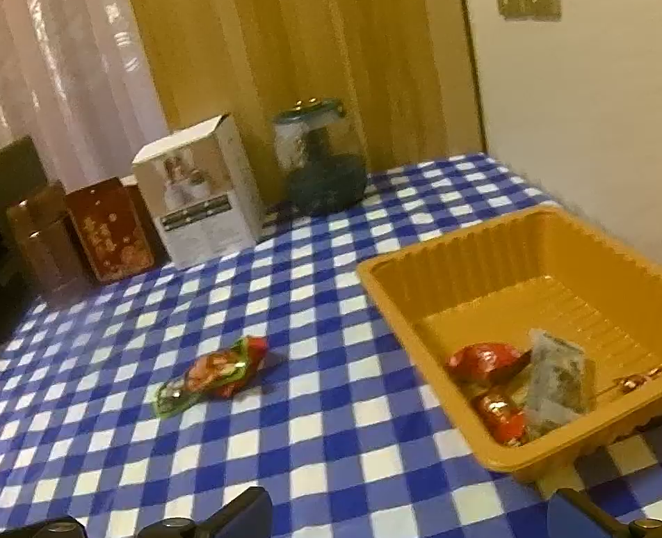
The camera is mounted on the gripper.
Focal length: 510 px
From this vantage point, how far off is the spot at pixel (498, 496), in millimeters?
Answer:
In camera coordinates, the spot at pixel (498, 496) has a depth of 289 millimeters.
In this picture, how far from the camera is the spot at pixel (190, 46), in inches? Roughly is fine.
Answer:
The camera is separated from the spot at pixel (190, 46) by 30 inches.
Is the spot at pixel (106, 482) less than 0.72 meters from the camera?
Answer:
yes
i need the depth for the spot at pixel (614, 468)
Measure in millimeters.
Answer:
The z-distance from the camera to the spot at pixel (614, 468) is 278 millimeters.
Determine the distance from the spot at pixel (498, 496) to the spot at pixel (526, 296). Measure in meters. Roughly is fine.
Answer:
Straight-line distance, the spot at pixel (498, 496) to the spot at pixel (526, 296): 0.23 meters.
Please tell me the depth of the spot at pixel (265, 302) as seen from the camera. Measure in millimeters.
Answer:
Looking through the camera, the spot at pixel (265, 302) is about 602 millimeters away.
